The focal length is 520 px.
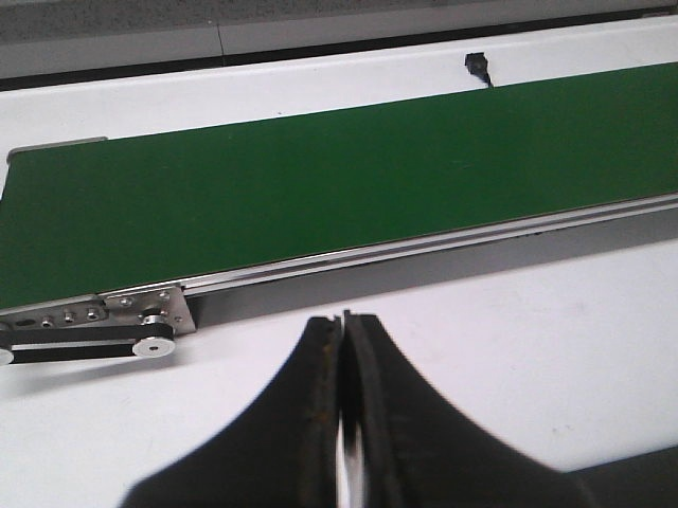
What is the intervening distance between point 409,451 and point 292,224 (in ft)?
1.052

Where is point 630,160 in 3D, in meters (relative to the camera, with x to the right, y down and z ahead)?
(0.234, -0.057, 0.422)

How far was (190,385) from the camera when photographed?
1.242 feet

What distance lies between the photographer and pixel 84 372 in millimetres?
383

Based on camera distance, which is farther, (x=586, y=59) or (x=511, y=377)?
(x=586, y=59)

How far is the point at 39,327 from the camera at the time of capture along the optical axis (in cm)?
34.9

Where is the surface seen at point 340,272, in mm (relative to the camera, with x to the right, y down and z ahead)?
(0, 36, 442)

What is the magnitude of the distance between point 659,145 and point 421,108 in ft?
0.649

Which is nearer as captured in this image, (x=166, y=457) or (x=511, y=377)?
(x=166, y=457)

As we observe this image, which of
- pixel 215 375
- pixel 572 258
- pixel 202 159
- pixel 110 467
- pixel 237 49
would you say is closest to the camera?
pixel 110 467

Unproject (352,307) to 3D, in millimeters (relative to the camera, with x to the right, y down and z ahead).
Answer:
(10, 62, 421)

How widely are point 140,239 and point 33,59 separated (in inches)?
12.98

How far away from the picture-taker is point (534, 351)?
15.72 inches

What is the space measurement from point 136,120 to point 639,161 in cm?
47.8

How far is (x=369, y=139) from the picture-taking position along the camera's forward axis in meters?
0.439

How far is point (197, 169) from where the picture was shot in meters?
0.416

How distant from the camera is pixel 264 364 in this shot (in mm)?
389

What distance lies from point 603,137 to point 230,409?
0.368 metres

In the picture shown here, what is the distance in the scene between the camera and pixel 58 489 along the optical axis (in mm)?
335

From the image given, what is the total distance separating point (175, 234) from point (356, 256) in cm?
13.2

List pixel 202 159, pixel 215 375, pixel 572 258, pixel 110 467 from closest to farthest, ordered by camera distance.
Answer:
1. pixel 110 467
2. pixel 215 375
3. pixel 202 159
4. pixel 572 258

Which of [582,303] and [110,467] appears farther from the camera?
[582,303]

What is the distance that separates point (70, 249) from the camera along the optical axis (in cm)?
36.7
